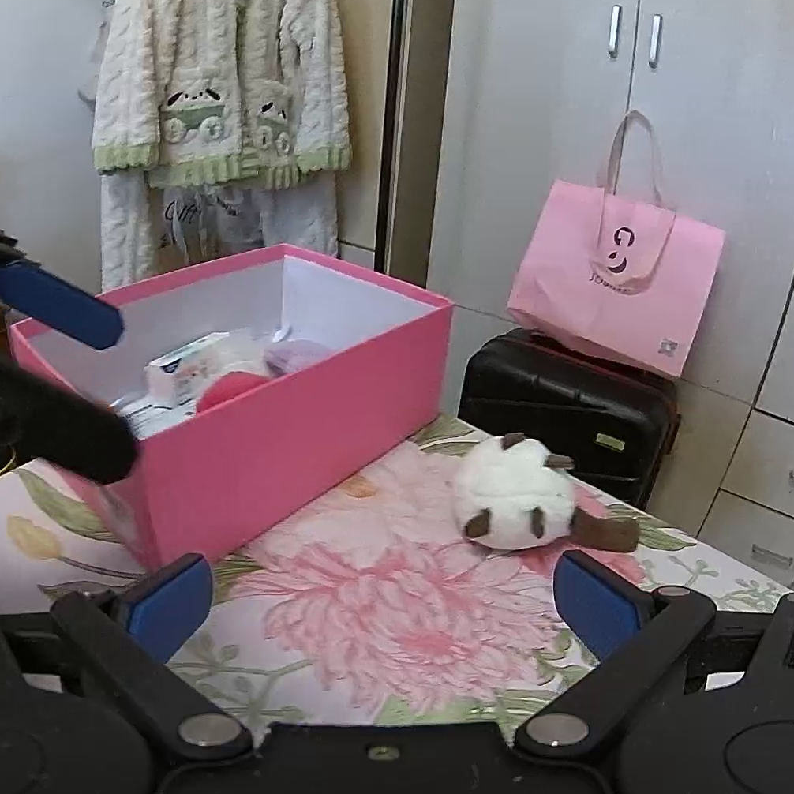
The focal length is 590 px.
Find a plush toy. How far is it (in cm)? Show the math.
Location: (511, 489)
Edges: (545, 544), (547, 449)
Size in pixels = sqrt((547 - 545)^2 + (544 - 449)^2) = 95 px
Physical size ≈ 6.1 cm
Distance = focal length * physical size / size in pixels = 590 * 6.1 / 95 = 37.9 cm
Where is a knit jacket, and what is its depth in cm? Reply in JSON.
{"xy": [221, 69], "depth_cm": 93.2}
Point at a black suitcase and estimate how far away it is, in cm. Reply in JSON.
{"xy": [602, 414], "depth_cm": 86.1}
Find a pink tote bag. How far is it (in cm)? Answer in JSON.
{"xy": [616, 275], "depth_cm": 86.3}
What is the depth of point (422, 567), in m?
0.364
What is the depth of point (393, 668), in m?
0.300
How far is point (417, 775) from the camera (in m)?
0.050
